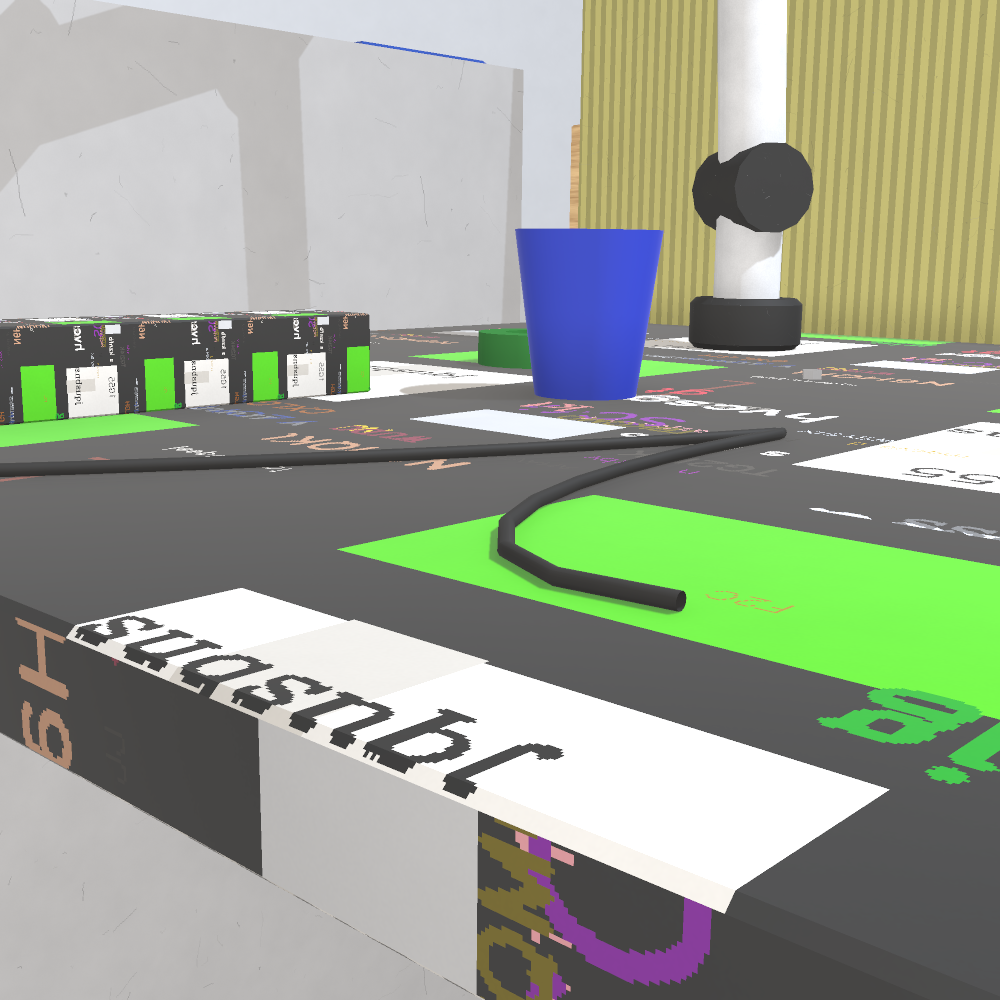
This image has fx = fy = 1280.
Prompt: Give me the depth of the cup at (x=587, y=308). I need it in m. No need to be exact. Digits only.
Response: 0.57

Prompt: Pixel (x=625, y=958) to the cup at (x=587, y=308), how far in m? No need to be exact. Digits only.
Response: 0.44

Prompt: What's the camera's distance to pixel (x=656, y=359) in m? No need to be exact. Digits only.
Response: 0.80

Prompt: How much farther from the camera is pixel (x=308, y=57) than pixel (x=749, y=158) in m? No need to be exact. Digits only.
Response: 0.22

